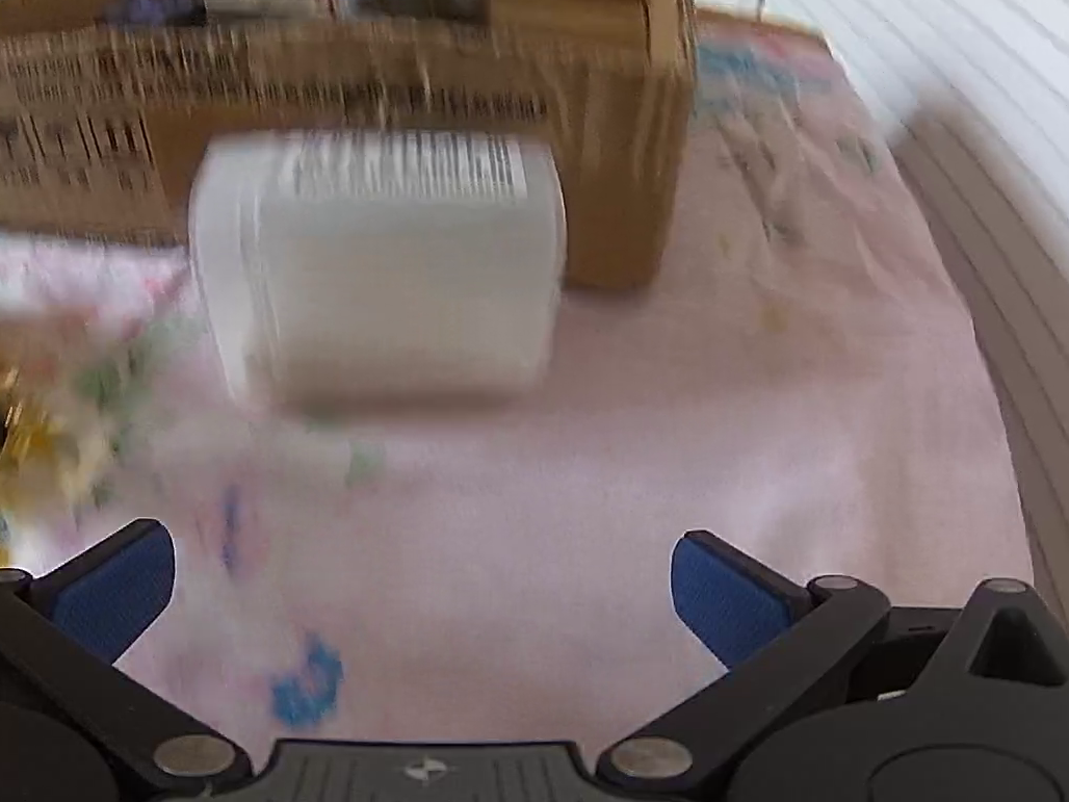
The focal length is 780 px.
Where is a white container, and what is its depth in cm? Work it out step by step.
Location: (361, 265)
Edges: (198, 270), (563, 265)
Size in pixels = sqrt((563 - 198)^2 + (270 - 265)^2) = 365 px
Physical size: about 8.1 cm
Distance from the camera = focal length * physical size / size in pixels = 780 * 8.1 / 365 = 17.3 cm
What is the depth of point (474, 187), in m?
0.168
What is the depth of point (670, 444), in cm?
19.1
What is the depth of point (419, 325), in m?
0.179
